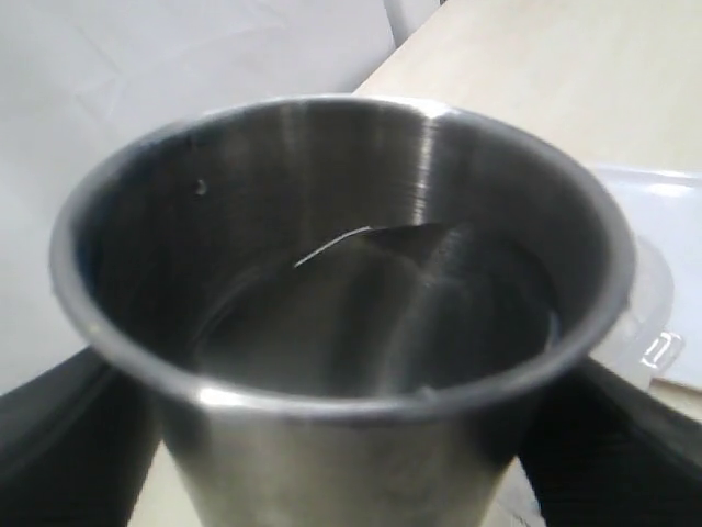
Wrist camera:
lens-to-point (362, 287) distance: 152 millimeters
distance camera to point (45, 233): 455 millimeters
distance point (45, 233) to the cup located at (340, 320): 394 millimeters
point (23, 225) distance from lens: 441 millimeters
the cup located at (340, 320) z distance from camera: 153 millimeters
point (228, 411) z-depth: 62 millimeters
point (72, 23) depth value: 449 millimeters
